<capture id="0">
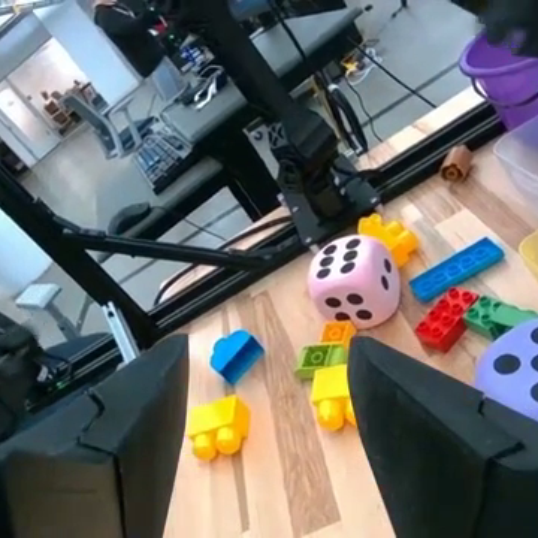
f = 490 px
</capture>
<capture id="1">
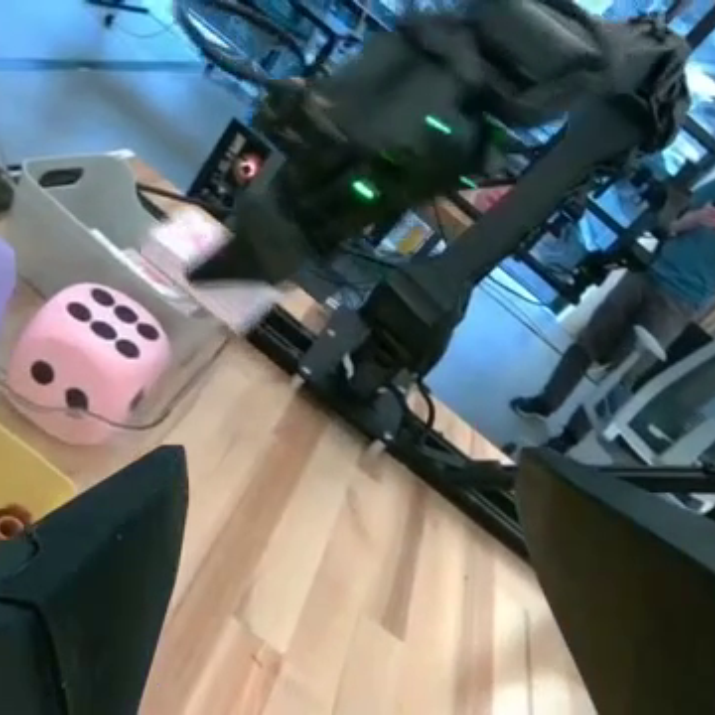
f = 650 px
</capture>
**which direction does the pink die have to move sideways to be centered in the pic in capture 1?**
right

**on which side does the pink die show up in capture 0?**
right

